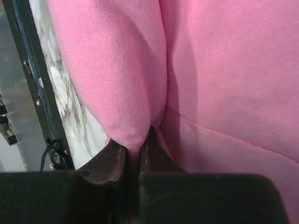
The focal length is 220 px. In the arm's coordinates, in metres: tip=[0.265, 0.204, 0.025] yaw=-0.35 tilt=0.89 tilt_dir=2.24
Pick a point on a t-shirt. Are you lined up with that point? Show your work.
T-shirt: at (237, 49)
Spot straight below the gripper: (151, 125)
Gap right in the image ≈ 0.052 m
Gap up in the image ≈ 0.061 m
Image right, in the arm's axes = (cos(yaw), sin(yaw)) = (cos(-0.35), sin(-0.35)) = (0.939, -0.343)
Image up, in the arm's axes = (-sin(yaw), cos(yaw)) = (0.343, 0.939)
Move = gap right × image right + gap up × image up = 0.052 × (0.939, -0.343) + 0.061 × (0.343, 0.939) = (0.070, 0.039) m
New position = tip + move = (0.265, 0.204) + (0.070, 0.039) = (0.335, 0.243) m
Distance to move = √(0.070² + 0.039²) = 0.080 m
Lined up (within 0.02 m)? 0.080 ≥ 0.02, so no
